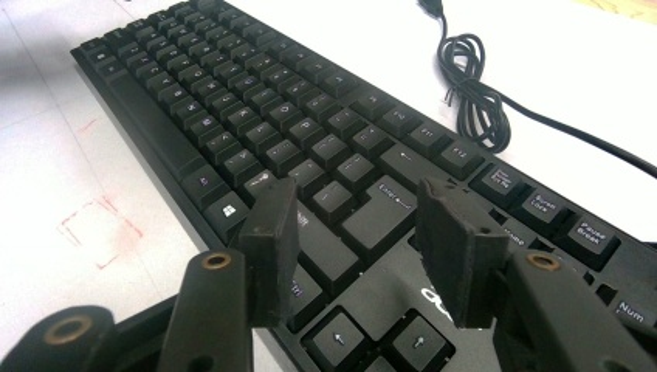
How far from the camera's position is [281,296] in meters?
0.08

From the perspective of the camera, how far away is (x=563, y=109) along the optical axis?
0.21 meters

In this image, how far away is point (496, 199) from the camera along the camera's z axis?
0.15 meters

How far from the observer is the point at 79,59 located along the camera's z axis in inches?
9.86

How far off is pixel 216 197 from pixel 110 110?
13.5 cm

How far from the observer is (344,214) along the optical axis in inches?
5.84

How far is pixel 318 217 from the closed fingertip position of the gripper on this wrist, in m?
0.04

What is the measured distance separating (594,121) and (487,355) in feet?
0.58

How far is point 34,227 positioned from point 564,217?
9.99 inches

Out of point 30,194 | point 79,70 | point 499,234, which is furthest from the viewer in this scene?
point 79,70

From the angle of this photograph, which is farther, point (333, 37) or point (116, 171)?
point (333, 37)

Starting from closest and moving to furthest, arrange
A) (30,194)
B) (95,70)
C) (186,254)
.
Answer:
(186,254)
(30,194)
(95,70)

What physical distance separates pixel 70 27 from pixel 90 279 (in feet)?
0.91

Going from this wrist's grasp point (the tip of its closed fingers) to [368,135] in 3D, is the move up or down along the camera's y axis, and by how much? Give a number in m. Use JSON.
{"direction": "up", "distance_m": 0.034}

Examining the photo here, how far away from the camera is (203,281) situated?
6.5 cm

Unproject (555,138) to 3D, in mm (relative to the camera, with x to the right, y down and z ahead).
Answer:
(134, -28, 196)

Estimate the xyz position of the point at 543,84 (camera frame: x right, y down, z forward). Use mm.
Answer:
(149, -70, 230)

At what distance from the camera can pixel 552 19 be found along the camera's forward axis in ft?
0.93

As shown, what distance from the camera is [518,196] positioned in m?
0.15

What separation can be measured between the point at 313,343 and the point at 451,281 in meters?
0.06

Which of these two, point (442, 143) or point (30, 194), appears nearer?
point (442, 143)

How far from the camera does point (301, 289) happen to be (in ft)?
0.41

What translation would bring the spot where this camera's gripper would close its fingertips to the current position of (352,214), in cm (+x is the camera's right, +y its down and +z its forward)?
(0.2, 0.4, 3.6)

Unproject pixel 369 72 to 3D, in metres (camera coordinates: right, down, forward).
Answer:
(0.031, -0.083, 0.244)

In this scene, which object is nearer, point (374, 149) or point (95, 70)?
point (374, 149)

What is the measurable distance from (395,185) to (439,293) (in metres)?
0.07

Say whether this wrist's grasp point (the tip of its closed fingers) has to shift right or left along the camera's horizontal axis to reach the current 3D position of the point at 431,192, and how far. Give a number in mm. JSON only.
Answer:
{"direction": "right", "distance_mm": 19}
